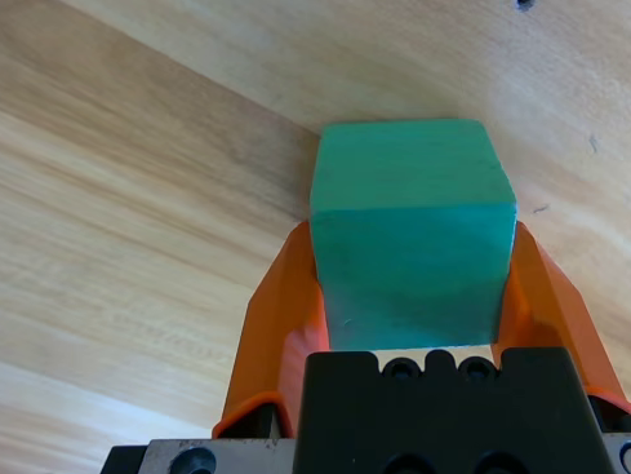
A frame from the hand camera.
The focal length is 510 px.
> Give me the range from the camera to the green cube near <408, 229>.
Roughly 10.2 cm.
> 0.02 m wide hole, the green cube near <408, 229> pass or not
no
